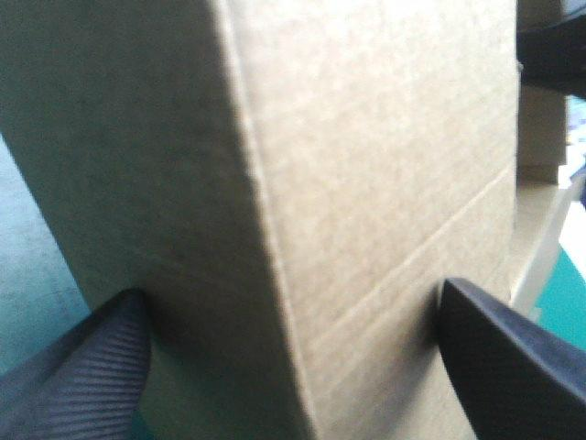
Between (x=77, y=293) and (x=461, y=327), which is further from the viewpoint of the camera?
(x=77, y=293)

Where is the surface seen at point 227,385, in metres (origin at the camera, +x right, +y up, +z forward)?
(-0.015, -0.045, 0.109)

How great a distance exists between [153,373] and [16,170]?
0.262m

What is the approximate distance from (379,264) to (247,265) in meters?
0.034

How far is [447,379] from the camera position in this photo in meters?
0.144

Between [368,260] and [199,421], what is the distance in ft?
0.282

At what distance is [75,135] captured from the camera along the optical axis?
112 millimetres

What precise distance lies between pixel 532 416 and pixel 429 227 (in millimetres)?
47

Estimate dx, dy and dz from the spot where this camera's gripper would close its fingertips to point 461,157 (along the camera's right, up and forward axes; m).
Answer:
(0.045, 0.042, 0.004)

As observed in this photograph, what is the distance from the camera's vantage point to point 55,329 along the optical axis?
31.4cm

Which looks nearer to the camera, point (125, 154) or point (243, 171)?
point (243, 171)

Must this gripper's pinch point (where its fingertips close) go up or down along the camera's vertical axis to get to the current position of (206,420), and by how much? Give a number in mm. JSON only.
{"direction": "down", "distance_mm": 35}

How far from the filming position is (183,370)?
129 millimetres

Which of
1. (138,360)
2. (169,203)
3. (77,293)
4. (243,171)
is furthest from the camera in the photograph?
(77,293)

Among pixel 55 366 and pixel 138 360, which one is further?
pixel 138 360

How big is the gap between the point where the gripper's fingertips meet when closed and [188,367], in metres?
0.033

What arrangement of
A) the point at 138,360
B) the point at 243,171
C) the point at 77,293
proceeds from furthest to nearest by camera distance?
the point at 77,293
the point at 138,360
the point at 243,171

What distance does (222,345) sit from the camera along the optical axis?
101 millimetres

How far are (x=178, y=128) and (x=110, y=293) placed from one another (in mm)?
91

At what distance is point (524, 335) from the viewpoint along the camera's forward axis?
0.086 meters

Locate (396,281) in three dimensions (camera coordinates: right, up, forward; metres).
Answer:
(0.025, -0.020, 0.106)

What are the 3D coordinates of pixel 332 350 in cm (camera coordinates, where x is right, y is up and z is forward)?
(0.9, -3.0, 9.0)

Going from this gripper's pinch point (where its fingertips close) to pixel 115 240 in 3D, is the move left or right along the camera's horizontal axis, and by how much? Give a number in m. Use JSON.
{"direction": "left", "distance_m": 0.048}

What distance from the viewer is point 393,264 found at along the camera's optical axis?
10.3 cm

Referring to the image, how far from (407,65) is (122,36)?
0.056m

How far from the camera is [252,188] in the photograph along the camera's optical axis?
0.070m

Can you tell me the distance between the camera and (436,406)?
0.139 m
